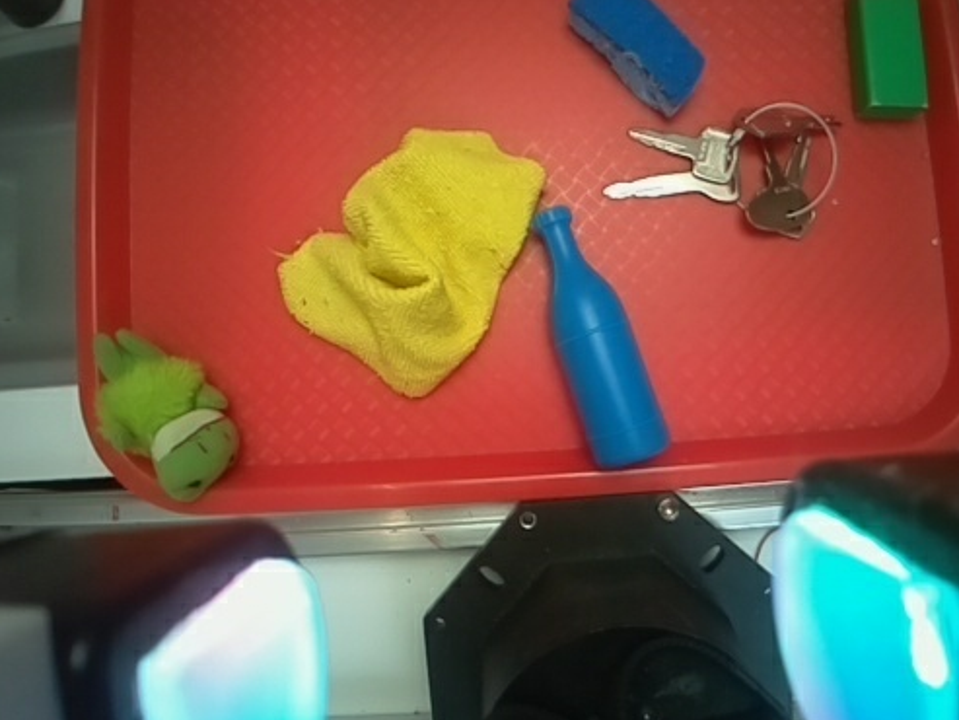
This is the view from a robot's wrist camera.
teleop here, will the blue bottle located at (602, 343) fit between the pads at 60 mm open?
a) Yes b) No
a
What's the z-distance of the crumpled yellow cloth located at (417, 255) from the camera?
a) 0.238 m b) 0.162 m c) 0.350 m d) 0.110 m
a
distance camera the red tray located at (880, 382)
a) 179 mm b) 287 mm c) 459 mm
b
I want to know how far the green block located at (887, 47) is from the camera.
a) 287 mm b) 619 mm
a
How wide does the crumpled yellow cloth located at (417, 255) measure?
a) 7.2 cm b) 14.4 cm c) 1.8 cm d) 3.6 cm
a
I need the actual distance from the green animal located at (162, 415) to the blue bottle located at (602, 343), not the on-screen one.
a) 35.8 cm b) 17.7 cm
b
